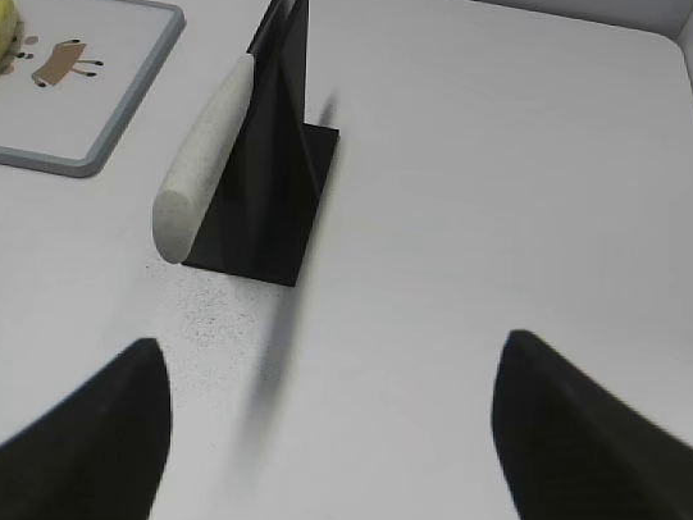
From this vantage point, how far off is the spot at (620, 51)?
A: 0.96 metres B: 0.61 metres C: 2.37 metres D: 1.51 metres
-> B: 0.61 metres
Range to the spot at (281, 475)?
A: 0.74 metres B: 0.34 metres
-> B: 0.34 metres
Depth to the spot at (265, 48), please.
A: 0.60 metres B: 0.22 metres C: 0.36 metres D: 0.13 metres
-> C: 0.36 metres
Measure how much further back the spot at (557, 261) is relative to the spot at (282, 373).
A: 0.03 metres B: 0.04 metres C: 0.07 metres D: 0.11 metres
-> C: 0.07 metres
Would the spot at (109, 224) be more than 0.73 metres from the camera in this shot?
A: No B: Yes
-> A: No
